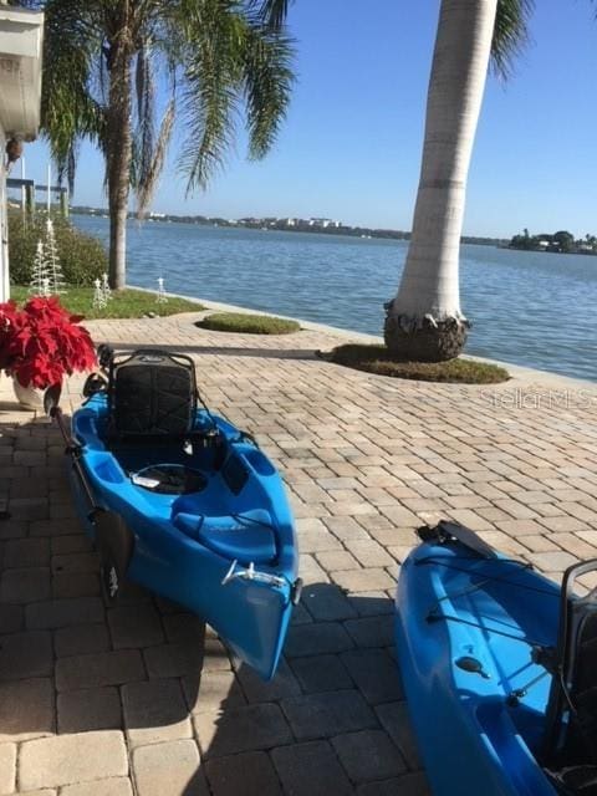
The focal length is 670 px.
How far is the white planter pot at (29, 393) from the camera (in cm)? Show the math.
Endpoints: (13, 378), (42, 411)
True size ≈ 40.5 cm
Size in the image = √((42 - 13)² + (411 - 378)²) = 44 px
Depth = focal length · true size / size in the image = 670 · 40.5 / 44 = 616.7 cm
